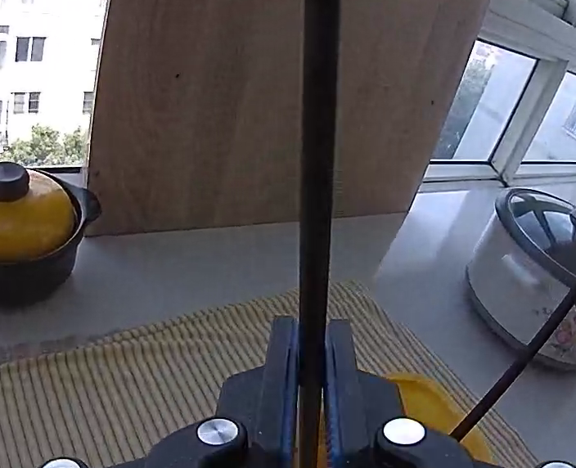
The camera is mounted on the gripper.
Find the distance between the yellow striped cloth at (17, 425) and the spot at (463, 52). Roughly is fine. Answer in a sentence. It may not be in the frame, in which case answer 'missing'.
That's roughly 766 millimetres.
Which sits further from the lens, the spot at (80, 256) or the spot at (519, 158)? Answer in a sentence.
That's the spot at (519, 158).
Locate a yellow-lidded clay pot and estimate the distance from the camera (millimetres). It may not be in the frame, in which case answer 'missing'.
(7, 219), 421 millimetres
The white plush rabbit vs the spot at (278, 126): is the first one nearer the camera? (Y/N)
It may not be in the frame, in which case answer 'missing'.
missing
